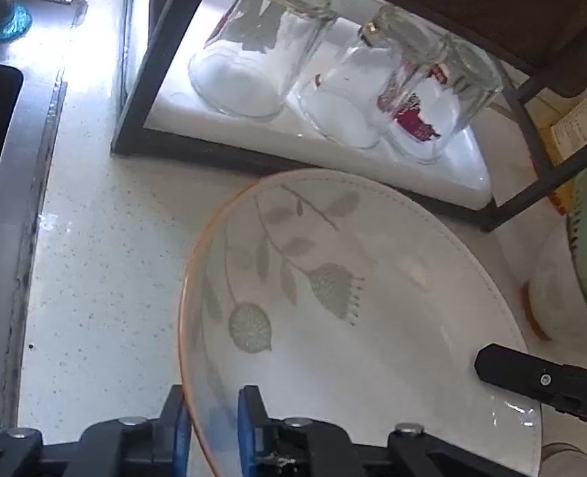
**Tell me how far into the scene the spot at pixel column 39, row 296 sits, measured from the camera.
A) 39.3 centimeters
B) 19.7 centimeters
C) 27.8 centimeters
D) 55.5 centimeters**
B

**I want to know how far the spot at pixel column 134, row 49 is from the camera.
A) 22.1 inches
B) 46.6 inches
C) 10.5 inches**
C

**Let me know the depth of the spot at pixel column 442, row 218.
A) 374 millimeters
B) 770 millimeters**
A

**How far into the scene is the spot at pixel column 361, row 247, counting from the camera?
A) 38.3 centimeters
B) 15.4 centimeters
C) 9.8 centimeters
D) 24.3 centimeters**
D

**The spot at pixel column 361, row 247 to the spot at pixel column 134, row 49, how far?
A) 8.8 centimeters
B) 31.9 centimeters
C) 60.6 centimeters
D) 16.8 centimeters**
D

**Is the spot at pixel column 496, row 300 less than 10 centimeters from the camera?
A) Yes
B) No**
B

